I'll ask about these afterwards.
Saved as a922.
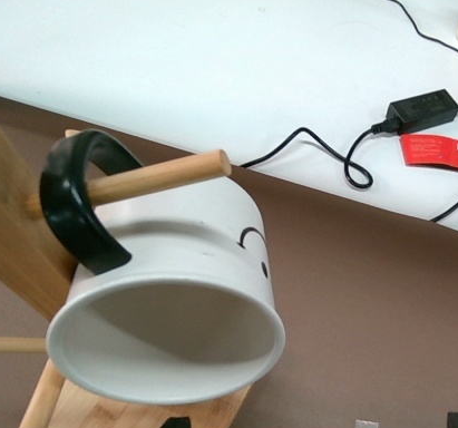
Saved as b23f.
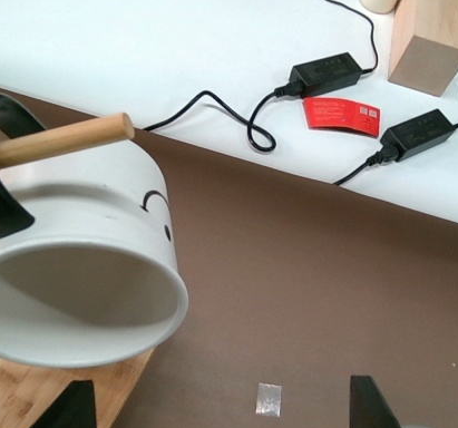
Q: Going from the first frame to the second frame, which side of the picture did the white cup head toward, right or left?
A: left
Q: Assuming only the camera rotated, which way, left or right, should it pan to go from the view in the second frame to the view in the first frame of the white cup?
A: left
